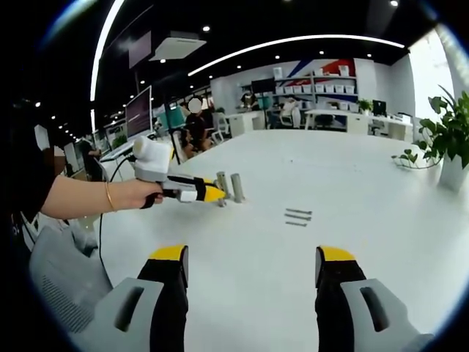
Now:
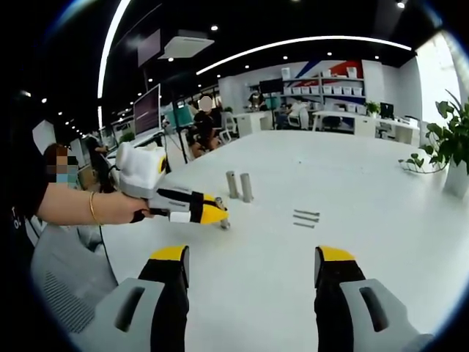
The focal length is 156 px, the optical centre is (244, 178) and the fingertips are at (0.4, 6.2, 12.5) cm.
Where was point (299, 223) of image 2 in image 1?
[291, 222]
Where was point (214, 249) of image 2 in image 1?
[210, 248]
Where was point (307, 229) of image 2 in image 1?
[299, 227]
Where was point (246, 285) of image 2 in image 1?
[241, 285]
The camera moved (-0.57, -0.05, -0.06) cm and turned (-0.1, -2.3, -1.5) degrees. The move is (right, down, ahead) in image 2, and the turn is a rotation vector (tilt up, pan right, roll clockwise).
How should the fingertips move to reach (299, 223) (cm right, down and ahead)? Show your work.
Match in image 1: (291, 222)
Lens distortion: small
Corrected for the turn = (291, 222) rotated by (0.1, 2.3, 1.5) degrees = (297, 224)
Disparity in x = 297 - 299 = -2 px, too small to triangulate
Depth by eye ≈ 26.0 cm
Right of the camera ≈ 10.0 cm
Down from the camera ≈ 8.1 cm
From the fingertips = (right, down, depth) - fingertips = (10.0, 8.1, 26.0) - (0.4, 6.2, 12.5) = (9.6, 1.9, 13.5) cm
Between the fingers? no
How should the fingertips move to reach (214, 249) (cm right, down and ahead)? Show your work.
Match in image 1: (210, 248)
Lens distortion: small
Corrected for the turn = (210, 248) rotated by (0.1, 2.3, 1.5) degrees = (215, 246)
Disparity in y = 246 - 249 = -3 px, too small to triangulate
Depth by eye ≈ 23.7 cm
Right of the camera ≈ -5.0 cm
Down from the camera ≈ 11.8 cm
From the fingertips = (right, down, depth) - fingertips = (-5.0, 11.8, 23.7) - (0.4, 6.2, 12.5) = (-5.4, 5.6, 11.2) cm
Between the fingers? no
